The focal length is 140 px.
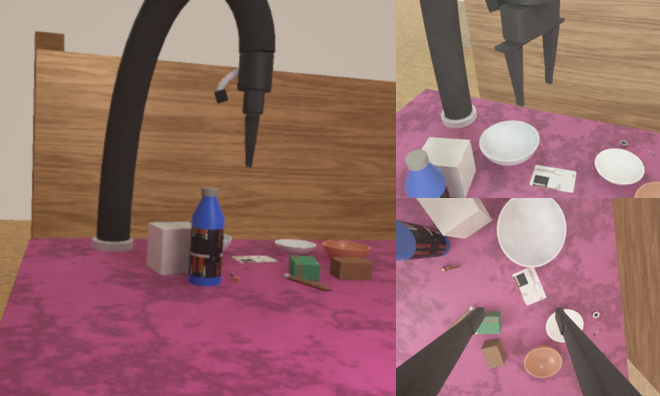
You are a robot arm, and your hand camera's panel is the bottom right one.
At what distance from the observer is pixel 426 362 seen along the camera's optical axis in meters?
0.065

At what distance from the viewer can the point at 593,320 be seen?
0.370 m

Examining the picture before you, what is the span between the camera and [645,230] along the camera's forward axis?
1.875ft

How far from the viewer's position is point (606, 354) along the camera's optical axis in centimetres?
40.8

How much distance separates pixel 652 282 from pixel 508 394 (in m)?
0.745

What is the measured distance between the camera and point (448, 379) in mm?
434

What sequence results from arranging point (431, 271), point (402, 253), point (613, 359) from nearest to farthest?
1. point (402, 253)
2. point (431, 271)
3. point (613, 359)

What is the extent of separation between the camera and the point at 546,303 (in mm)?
353

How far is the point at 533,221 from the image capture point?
11.31 inches

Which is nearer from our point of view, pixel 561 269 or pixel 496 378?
pixel 561 269

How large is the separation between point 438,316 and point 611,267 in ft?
1.458

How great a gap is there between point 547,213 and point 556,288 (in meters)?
0.162

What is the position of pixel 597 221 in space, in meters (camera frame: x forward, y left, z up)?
(0.292, -0.147, 0.160)

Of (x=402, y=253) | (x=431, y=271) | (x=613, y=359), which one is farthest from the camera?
(x=613, y=359)

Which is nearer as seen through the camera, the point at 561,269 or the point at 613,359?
the point at 561,269

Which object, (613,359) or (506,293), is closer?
(506,293)

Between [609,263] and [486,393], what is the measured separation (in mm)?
528

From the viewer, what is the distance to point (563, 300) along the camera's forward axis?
1.149 ft

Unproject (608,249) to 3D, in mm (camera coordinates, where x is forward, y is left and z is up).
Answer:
(311, -181, 106)

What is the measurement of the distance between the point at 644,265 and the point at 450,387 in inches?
35.71

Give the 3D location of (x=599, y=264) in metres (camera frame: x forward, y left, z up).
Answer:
(0.322, -0.167, 0.074)

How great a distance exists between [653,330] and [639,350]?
240 mm

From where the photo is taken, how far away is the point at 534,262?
29.1cm
